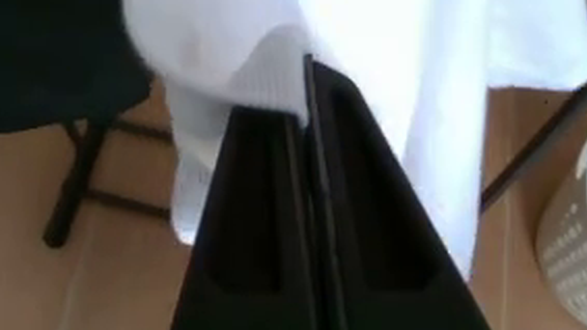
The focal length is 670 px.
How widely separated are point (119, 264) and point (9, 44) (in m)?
0.806

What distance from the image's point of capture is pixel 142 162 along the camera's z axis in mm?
1452

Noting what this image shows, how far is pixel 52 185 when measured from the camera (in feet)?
4.671

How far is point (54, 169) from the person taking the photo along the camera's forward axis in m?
1.438

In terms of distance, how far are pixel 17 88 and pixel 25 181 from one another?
781mm

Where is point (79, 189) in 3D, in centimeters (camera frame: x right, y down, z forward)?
(-44.7, 5.2, 139.5)

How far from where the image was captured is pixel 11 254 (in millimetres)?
1363

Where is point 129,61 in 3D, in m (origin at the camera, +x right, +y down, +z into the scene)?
(-0.188, -0.118, 0.758)

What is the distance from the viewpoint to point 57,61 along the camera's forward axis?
69.2 centimetres

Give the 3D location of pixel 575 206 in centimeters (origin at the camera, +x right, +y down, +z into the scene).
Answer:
(46.5, 6.7, 116.9)

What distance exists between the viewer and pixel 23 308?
1.328 metres

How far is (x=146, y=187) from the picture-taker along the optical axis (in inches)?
56.36

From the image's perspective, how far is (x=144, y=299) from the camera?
1.356 m

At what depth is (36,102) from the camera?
2.423ft
